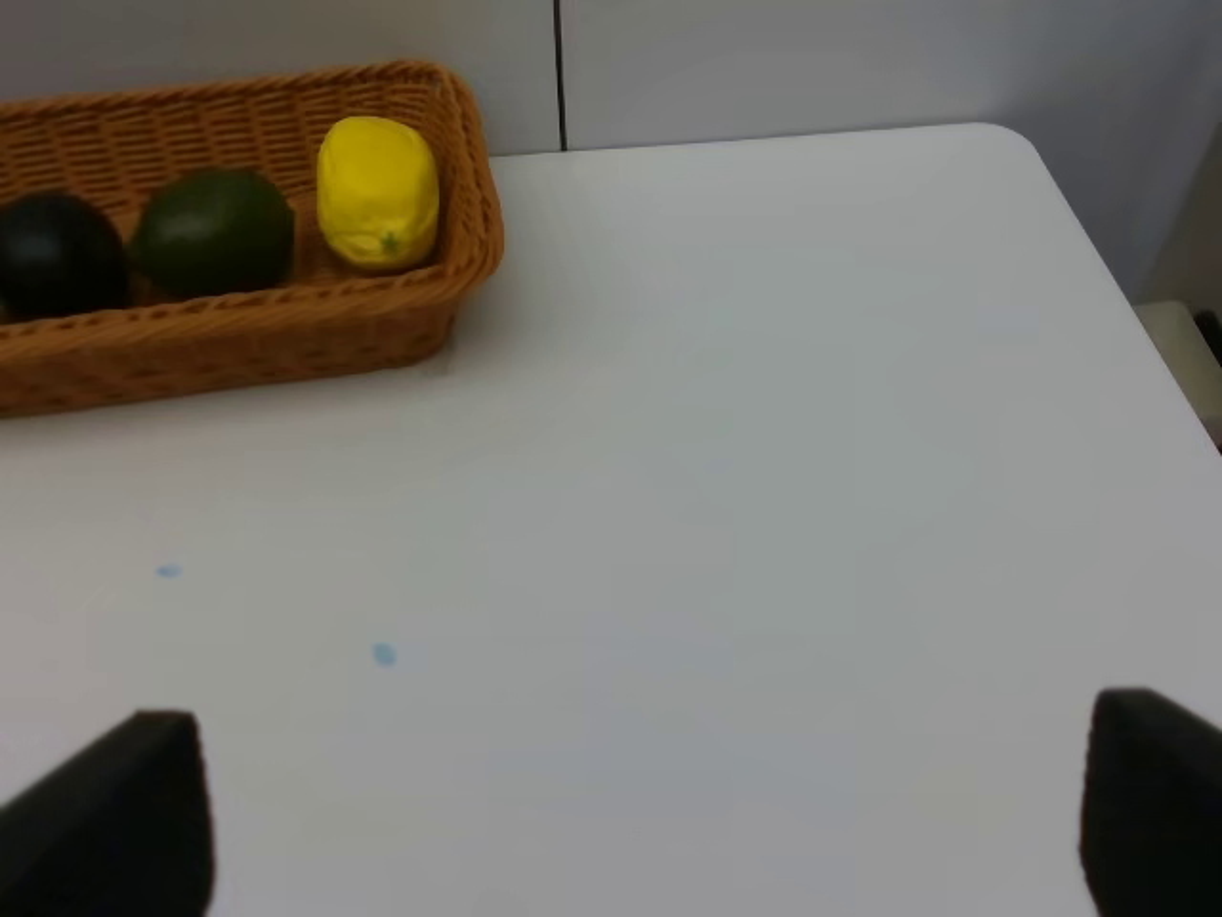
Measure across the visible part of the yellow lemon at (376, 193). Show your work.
Actual span ~ 5.5 cm
Edge pixels: (319, 193), (438, 193)
Span in the image = 438 - 319 = 119 px
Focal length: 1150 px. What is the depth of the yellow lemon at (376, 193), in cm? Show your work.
Depth = focal length * actual span / span in the image = 1150 * 5.5 / 119 = 53.2 cm
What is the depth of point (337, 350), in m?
0.53
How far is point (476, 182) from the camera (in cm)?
55.0
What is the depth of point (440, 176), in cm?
59.7
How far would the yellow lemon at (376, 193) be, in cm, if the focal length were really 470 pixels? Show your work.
Depth = focal length * actual span / span in the image = 470 * 5.5 / 119 = 21.7 cm
